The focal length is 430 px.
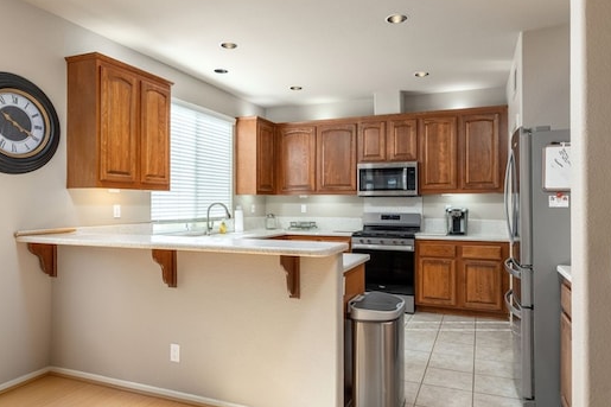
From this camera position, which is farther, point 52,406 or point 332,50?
point 332,50

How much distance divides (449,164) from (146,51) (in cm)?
346

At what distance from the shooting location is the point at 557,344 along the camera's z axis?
2.55 metres

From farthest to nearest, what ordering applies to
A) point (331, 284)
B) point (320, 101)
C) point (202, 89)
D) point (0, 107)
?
point (320, 101) → point (202, 89) → point (0, 107) → point (331, 284)

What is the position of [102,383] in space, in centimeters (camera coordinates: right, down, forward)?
(-141, 125, 297)

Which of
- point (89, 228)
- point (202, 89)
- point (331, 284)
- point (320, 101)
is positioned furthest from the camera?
point (320, 101)

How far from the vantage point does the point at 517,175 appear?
272 cm

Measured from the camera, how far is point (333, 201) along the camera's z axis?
19.7ft

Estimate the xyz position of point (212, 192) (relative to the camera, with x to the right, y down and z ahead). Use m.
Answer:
(-1.13, -0.13, 5.20)

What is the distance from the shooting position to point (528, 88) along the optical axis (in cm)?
351

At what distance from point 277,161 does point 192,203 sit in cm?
152

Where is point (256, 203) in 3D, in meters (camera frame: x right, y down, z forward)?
(-0.70, 0.00, 6.13)

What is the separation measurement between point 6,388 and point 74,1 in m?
2.69

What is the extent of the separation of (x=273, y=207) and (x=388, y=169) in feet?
6.32

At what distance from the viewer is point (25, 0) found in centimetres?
300

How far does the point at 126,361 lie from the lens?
2.90m

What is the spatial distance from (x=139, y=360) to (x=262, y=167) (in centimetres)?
321

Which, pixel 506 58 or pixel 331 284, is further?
pixel 506 58

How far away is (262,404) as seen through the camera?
8.25 ft

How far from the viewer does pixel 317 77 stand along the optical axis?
4774 mm

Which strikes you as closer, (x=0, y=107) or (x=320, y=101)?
(x=0, y=107)

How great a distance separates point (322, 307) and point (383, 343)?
0.42 m

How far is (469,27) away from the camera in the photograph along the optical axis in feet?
11.2
